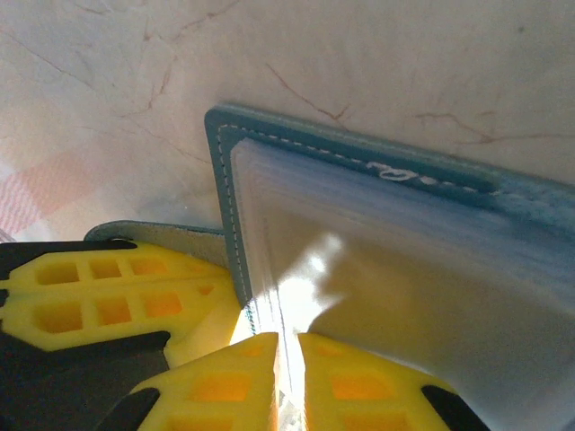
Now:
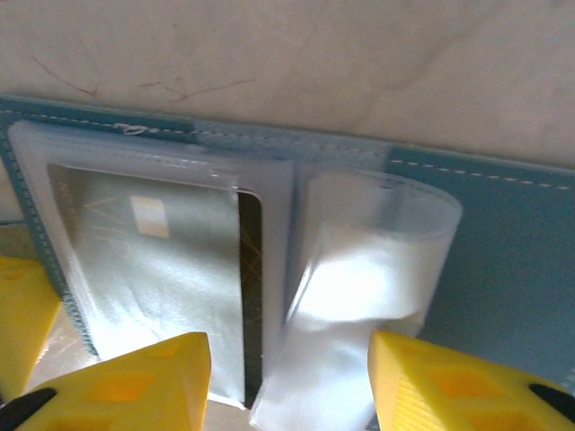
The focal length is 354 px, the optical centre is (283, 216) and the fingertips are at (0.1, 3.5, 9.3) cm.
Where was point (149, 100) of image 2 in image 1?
[423, 135]
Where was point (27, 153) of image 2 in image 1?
[245, 177]
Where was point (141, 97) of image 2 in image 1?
[411, 130]
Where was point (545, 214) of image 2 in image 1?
out of view
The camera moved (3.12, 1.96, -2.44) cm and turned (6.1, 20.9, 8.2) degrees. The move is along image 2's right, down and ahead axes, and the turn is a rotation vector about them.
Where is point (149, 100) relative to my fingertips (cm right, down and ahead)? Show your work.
Same point in image 1: (423, 135)
Lens distortion: small
Corrected for the turn = (423, 135) rotated by (-6.1, -20.9, -8.2) degrees = (277, 169)
Shift in x = 277 - 149 = 128 px
Pixels from centre = 277 - 283 = -6 px
Depth = (focal length · move right - pixels from centre · move ahead) / shift = (354 · 3.12 - (-6) · (-2.44)) / 128 = (1104.48 - 14.64) / 128 = 1089.84 / 128 = 8.5 cm
Right of the camera = (x - centre x) · depth / focal length = (149 - 283) · 8.5 / 354 = -3.2 cm
Down from the camera = (y - centre y) · depth / focal length = (100 - 216) · 8.5 / 354 = -2.8 cm
From the fingertips = (right, down, depth) - fingertips = (-3.2, -2.8, 8.5) - (0.1, 3.5, 9.3) = (-3.3, -6.3, -0.8) cm
Between the fingers? no
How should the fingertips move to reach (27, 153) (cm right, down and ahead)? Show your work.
Same point in image 1: (245, 177)
Lens distortion: small
Corrected for the turn = (245, 177) rotated by (-6.1, -20.9, -8.2) degrees = (100, 229)
Shift in y = 229 - 153 = 76 px
Pixels from centre = 229 - 216 = 13 px
Depth = (focal length · move down - pixels from centre · move ahead) / shift = (354 · 1.96 - 13 · (-2.44)) / 76 = (693.84 - (-31.72)) / 76 = 725.56 / 76 = 9.5 cm
Right of the camera = (x - centre x) · depth / focal length = (27 - 283) · 9.5 / 354 = -6.9 cm
Down from the camera = (y - centre y) · depth / focal length = (153 - 216) · 9.5 / 354 = -1.7 cm
From the fingertips = (right, down, depth) - fingertips = (-6.9, -1.7, 9.5) - (0.1, 3.5, 9.3) = (-7.0, -5.2, 0.2) cm
Between the fingers? no
